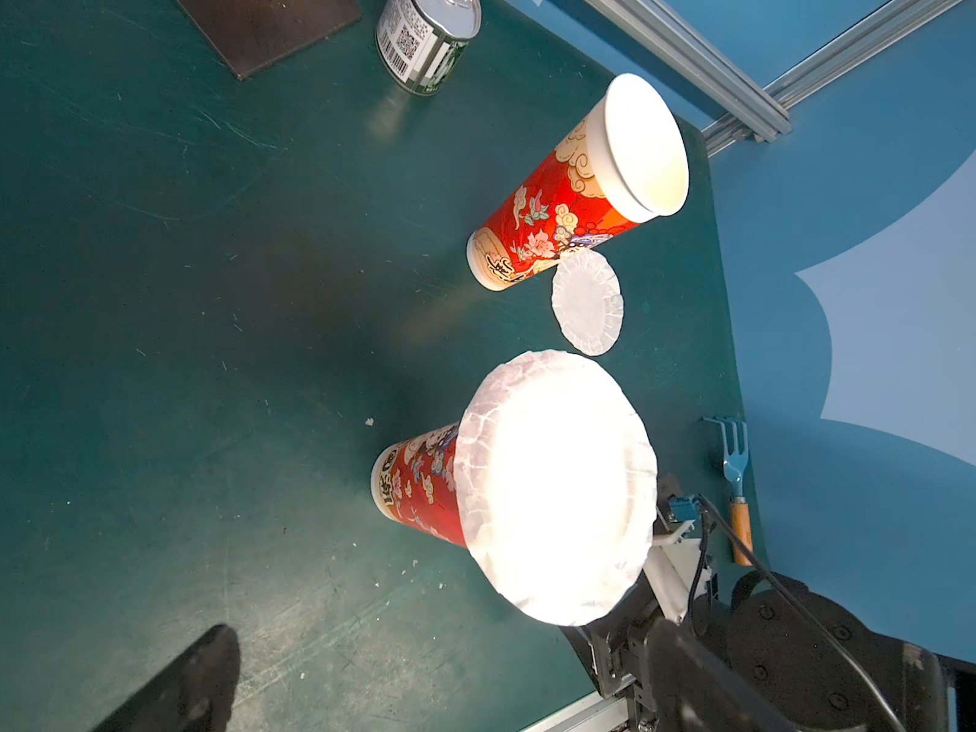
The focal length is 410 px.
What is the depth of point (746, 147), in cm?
68.8
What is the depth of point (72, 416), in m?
0.234
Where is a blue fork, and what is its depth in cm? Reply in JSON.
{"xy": [737, 448], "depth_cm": 59.0}
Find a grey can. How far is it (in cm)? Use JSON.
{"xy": [427, 32], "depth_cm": 33.8}
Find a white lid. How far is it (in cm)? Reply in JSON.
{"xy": [554, 453], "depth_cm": 18.0}
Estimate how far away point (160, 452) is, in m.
0.253
